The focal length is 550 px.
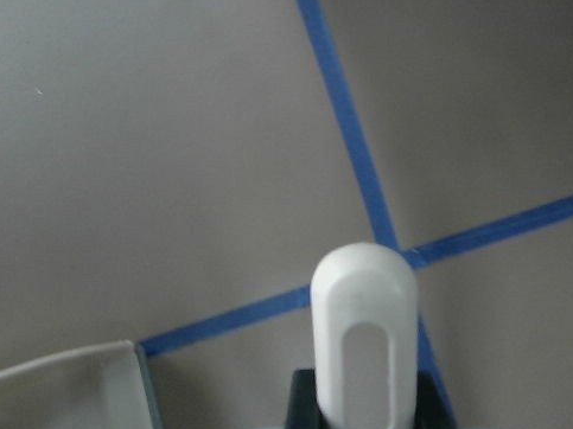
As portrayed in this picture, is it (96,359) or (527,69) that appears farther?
(96,359)

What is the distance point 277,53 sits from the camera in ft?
0.95

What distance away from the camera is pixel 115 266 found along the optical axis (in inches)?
11.99

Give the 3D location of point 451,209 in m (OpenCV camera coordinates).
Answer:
(0.081, -0.003, 0.268)

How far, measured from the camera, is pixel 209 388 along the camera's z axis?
0.29 meters

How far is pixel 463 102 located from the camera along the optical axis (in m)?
0.27

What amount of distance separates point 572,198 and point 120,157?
0.23 m

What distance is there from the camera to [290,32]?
28.9 cm

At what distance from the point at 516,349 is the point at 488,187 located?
7.9 cm

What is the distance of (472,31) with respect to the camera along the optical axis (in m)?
0.27

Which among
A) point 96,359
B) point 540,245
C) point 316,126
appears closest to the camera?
point 540,245

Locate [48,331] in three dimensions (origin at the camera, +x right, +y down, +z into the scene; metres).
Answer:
(-0.131, 0.064, 0.311)

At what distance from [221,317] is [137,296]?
4.8 cm

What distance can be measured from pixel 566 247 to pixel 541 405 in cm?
7.6

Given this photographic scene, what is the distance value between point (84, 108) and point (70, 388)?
0.503ft

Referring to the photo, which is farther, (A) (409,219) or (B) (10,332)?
(B) (10,332)

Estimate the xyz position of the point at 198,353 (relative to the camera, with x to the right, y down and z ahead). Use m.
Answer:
(-0.046, 0.073, 0.292)

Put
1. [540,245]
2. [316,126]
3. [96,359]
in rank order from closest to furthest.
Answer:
[540,245] → [316,126] → [96,359]

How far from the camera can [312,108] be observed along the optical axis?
0.28 metres

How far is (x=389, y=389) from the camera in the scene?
0.435 feet

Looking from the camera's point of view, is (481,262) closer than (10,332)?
Yes

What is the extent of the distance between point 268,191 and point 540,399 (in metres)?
0.17

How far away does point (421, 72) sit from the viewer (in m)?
0.27
